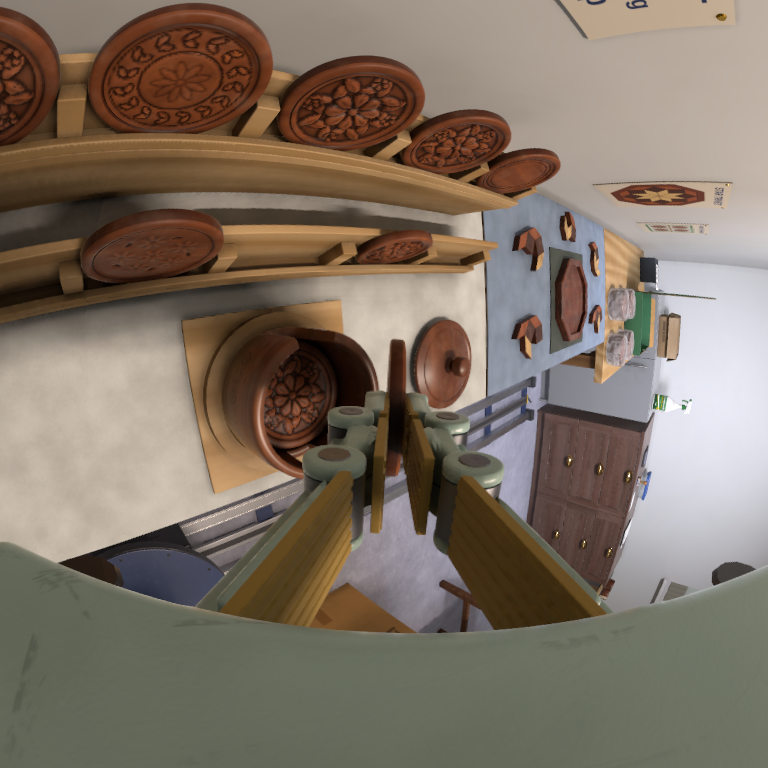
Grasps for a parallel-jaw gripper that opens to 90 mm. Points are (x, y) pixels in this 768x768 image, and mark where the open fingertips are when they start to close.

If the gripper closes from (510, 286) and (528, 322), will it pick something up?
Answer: No

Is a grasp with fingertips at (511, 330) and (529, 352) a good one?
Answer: Yes

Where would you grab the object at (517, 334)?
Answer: [[524, 362], [527, 310]]

